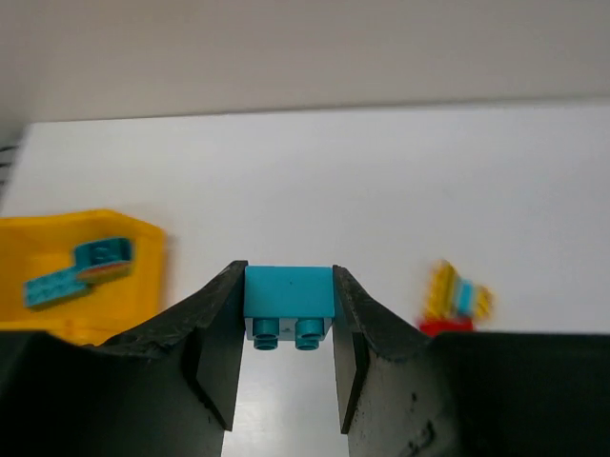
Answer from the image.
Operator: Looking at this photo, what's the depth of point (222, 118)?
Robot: 53.4 cm
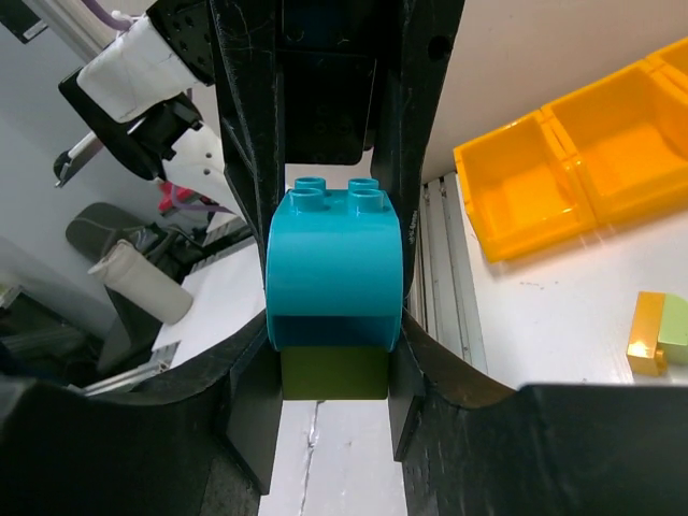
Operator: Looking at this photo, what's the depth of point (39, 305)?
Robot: 252.3 cm
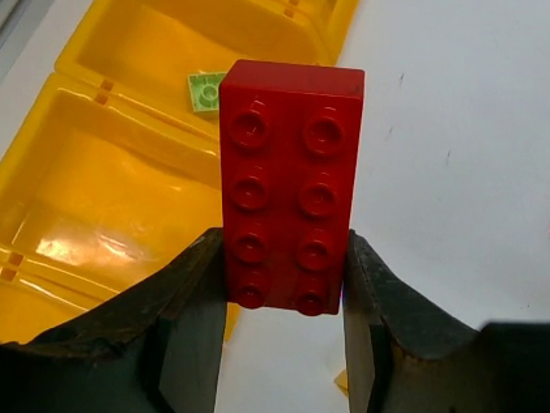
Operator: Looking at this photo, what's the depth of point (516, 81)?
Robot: 52.1 cm
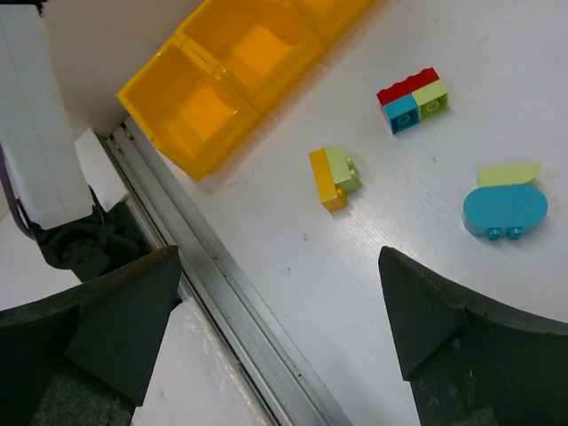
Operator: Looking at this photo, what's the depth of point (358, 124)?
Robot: 41.5 cm
